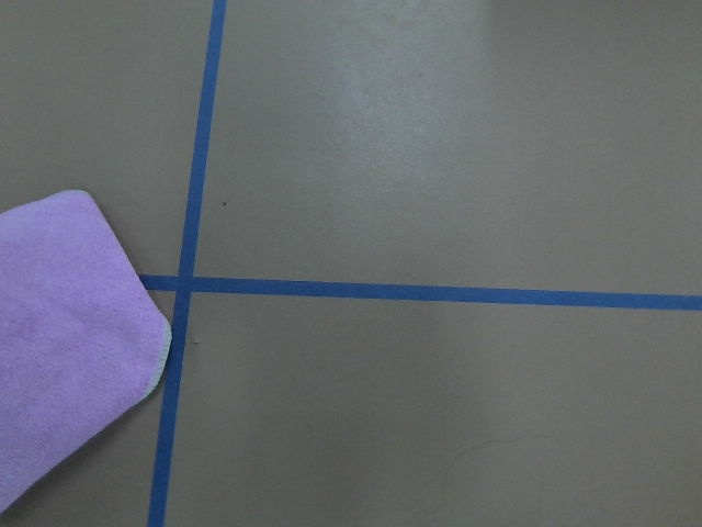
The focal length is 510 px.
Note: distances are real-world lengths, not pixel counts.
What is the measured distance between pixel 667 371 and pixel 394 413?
183mm

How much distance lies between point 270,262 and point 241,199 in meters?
0.050

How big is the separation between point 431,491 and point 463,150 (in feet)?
0.753

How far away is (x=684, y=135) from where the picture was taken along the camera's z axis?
37.2 centimetres

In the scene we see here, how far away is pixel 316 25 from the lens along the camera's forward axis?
1.263 ft

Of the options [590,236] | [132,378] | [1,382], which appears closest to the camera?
[1,382]

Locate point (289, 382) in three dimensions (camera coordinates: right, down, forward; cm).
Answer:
(-4.1, 7.8, 32.6)

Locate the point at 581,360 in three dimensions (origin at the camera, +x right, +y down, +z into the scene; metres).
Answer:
(0.151, 0.065, 0.334)

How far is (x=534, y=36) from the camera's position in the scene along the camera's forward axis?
0.387m

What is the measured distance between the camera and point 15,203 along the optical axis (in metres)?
0.348

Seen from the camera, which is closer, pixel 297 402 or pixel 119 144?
pixel 297 402

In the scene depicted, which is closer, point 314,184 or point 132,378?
point 132,378

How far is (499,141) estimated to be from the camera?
367mm

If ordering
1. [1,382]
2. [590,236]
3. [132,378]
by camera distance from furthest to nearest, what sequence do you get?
[590,236], [132,378], [1,382]

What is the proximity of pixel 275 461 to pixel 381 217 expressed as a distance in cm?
17.3

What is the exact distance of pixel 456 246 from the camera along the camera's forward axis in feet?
1.144

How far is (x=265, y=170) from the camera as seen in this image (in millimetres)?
358

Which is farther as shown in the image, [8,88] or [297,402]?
[8,88]

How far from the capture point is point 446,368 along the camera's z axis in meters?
0.330

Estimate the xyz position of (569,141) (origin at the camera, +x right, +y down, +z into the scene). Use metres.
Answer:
(0.158, -0.088, 0.368)

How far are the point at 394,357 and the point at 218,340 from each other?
0.377 ft

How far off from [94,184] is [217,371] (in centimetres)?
15.7

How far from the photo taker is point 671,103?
377 mm
